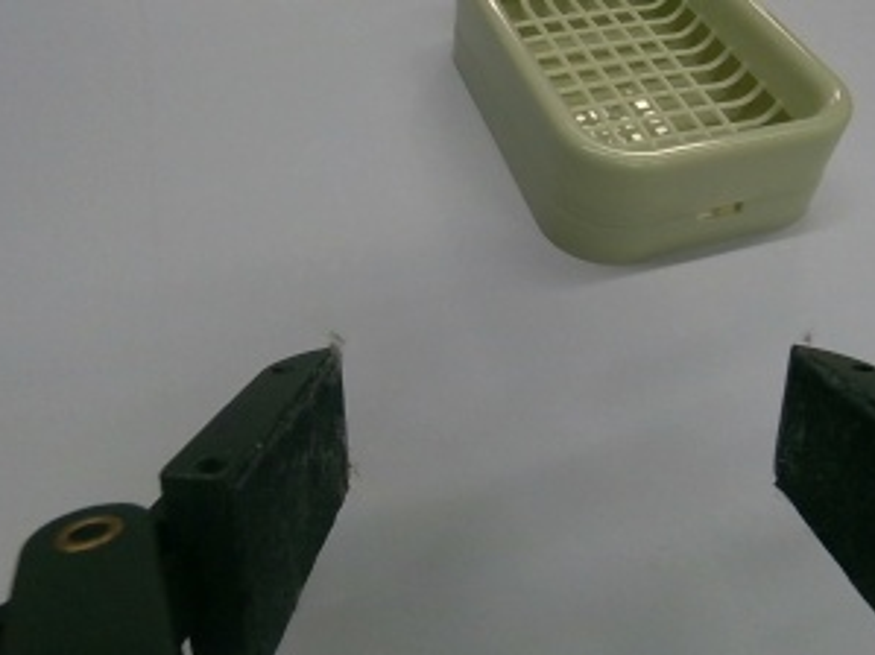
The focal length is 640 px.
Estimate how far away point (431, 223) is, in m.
0.18
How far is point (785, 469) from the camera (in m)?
0.10
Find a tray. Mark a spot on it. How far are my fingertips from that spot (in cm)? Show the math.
Where the fingertips would meet: pixel (555, 387), depth ≈ 11.2 cm
Tray: pixel (654, 118), depth ≈ 18.3 cm
Ahead = object depth − fingertip depth = 18.3 − 11.2 = 7.1 cm
Right of the fingertips ≈ 3.6 cm
Down from the fingertips ≈ -7.4 cm
Straight-line distance = √(ahead² + right² + down²) = √(7.1² + 3.6² + (-7.4)²) = 10.9 cm
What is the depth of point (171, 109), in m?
0.20
